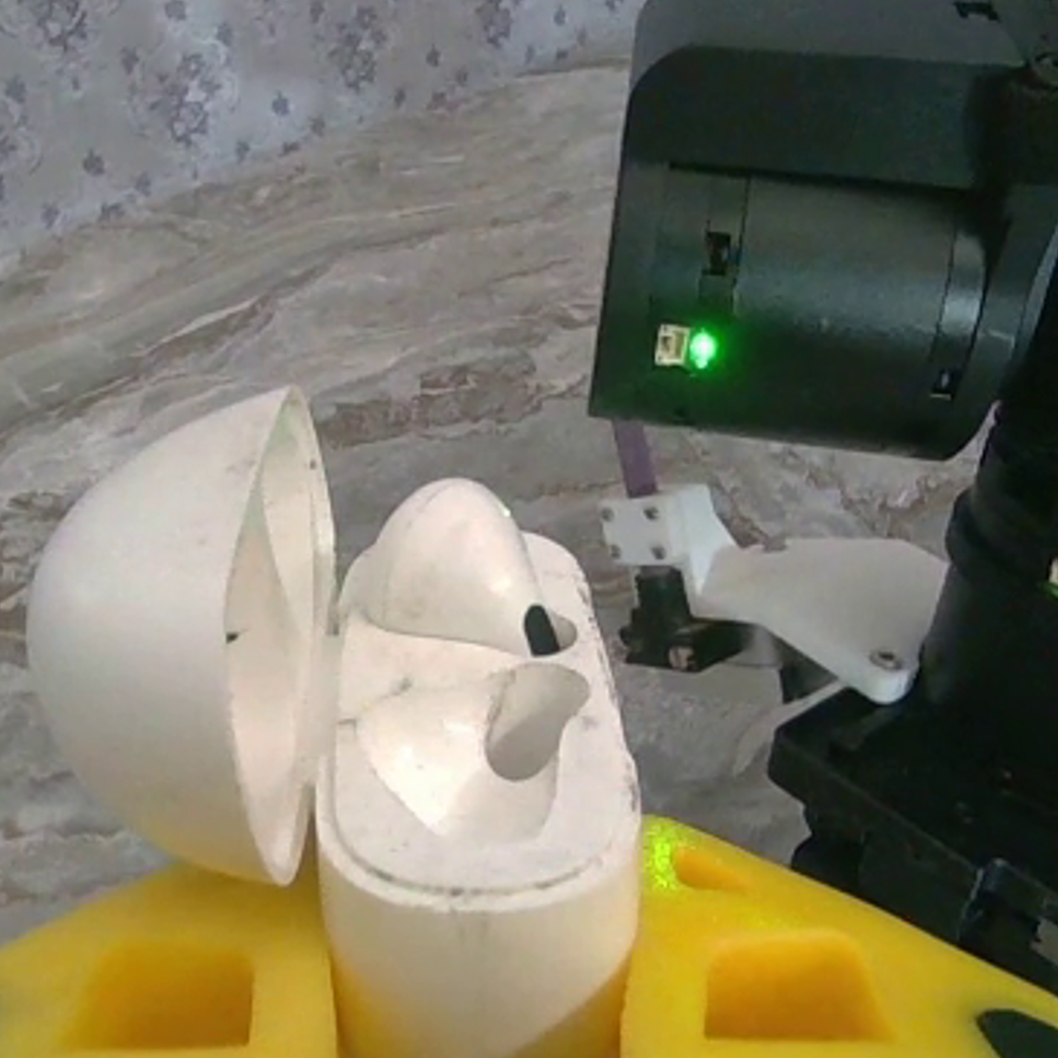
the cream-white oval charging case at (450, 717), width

4.5 cm

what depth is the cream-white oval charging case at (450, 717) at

7.9 cm

